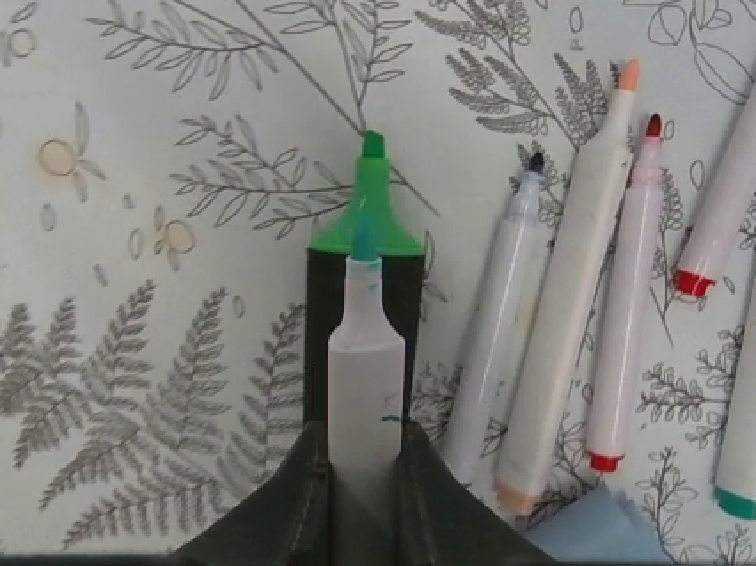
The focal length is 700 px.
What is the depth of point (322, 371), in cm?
16.6
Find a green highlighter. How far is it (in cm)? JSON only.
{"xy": [401, 254], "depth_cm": 15.7}
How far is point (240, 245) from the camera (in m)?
0.171
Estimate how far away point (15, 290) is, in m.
0.172
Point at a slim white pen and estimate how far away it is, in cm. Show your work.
Pixel: (598, 171)
Edges: (513, 508), (627, 65)
Size in the image = sqrt((627 - 513)**2 + (508 - 65)**2) = 457 px
True size ~ 11.1 cm
Distance = focal length * true size / size in the image = 700 * 11.1 / 457 = 17.0 cm
